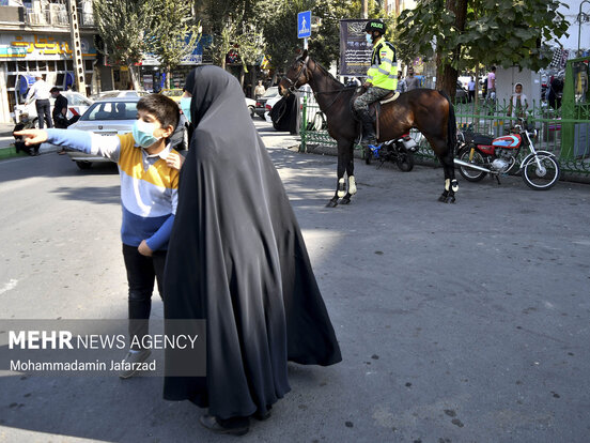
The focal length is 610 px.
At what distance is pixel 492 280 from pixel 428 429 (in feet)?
8.57

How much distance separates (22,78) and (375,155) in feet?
53.5

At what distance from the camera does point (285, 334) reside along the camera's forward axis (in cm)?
326

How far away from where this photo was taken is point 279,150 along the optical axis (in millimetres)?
16149

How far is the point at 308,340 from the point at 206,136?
4.73ft

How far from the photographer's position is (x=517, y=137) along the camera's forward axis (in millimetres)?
10331

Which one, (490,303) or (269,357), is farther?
(490,303)

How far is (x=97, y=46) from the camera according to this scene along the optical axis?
37.8 meters

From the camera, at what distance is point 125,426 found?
3.31 m

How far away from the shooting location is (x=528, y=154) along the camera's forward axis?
10.3m

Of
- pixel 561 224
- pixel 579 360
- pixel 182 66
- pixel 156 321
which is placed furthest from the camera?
pixel 182 66

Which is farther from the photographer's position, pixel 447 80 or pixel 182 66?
pixel 182 66

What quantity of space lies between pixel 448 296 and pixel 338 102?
502 centimetres

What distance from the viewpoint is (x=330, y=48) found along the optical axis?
43558 millimetres

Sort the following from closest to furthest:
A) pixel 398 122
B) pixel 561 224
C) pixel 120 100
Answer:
pixel 561 224 < pixel 398 122 < pixel 120 100

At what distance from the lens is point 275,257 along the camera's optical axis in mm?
3137

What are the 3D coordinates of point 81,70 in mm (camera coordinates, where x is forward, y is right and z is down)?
(26181, -9156, -6497)

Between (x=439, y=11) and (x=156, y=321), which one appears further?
(x=439, y=11)

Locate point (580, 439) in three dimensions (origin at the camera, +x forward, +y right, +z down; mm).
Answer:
(3117, 1482, 1127)

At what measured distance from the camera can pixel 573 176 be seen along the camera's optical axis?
10.4 metres

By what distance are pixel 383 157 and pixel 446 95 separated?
3.18m

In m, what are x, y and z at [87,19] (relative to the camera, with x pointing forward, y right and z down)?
(36.74, -12.53, -12.15)

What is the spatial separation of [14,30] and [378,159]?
87.2 feet
